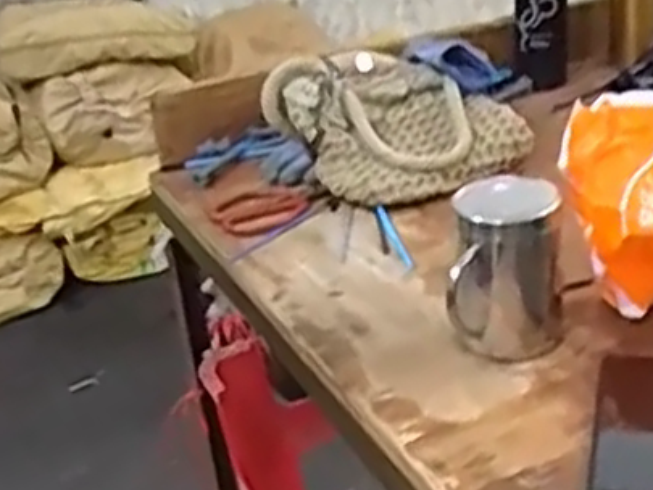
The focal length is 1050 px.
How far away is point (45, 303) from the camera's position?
7.579ft

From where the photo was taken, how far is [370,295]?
0.89 metres

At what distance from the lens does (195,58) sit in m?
2.25

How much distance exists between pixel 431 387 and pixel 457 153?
329 millimetres

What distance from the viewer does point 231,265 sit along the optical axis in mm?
952

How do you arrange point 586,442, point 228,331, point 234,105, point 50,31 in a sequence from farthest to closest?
point 50,31 → point 228,331 → point 234,105 → point 586,442

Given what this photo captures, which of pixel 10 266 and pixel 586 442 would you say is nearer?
pixel 586 442

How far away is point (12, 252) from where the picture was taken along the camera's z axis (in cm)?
224.9

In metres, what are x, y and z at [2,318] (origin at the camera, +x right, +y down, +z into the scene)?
(-0.708, 0.160, 2.286)

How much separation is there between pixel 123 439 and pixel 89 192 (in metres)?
0.61

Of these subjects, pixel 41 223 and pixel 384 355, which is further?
pixel 41 223

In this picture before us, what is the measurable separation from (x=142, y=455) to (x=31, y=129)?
771 millimetres

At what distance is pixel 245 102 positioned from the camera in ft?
3.75

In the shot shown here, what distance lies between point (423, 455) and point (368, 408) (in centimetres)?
7.1

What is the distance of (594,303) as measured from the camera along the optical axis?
84.0 centimetres

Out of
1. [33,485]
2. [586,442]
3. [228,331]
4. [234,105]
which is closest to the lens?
[586,442]

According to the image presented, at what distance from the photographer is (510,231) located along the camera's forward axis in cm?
75.8

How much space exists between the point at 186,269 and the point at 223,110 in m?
0.21

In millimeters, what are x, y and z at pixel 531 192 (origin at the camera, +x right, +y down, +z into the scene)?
(149, -38, 767)

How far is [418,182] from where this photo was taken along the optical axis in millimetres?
1023

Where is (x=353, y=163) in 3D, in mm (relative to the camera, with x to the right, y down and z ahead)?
(27, -80, 1045)

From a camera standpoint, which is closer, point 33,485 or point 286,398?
point 286,398

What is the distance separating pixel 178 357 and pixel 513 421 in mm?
1409
